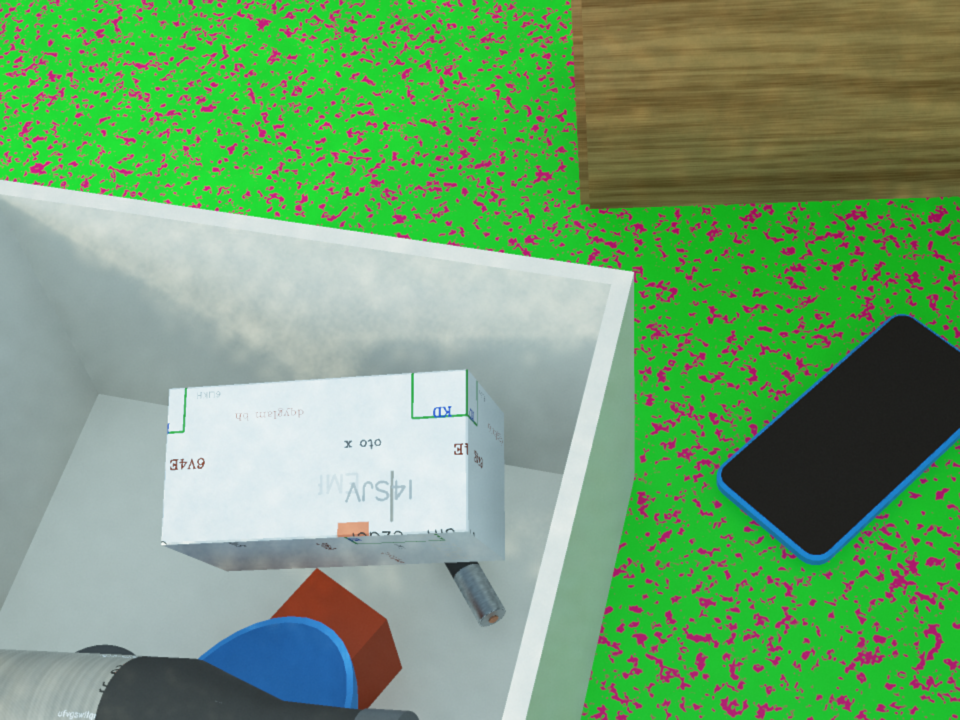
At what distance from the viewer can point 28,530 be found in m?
0.783

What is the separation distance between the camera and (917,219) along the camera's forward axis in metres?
0.861

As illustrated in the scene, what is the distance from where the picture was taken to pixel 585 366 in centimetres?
69.7

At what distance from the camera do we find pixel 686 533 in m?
0.764

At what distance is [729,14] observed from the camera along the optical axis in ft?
2.491

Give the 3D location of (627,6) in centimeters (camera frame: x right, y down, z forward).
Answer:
(7.2, -17.3, 75.7)

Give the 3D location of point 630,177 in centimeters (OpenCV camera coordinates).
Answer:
(8.4, -10.1, 86.1)

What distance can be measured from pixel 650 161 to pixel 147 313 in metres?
0.286

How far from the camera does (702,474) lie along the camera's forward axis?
781 mm

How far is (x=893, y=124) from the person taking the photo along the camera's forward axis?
82.1cm

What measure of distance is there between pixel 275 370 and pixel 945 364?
13.47 inches

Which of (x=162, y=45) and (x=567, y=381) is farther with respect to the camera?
(x=162, y=45)

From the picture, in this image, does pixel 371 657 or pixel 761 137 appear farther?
pixel 761 137

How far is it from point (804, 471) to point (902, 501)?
0.163 feet

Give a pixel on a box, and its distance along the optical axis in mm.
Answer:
(336, 472), 635 mm

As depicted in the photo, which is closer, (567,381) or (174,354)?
(567,381)

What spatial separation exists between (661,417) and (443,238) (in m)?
0.171

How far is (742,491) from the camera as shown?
2.509 ft
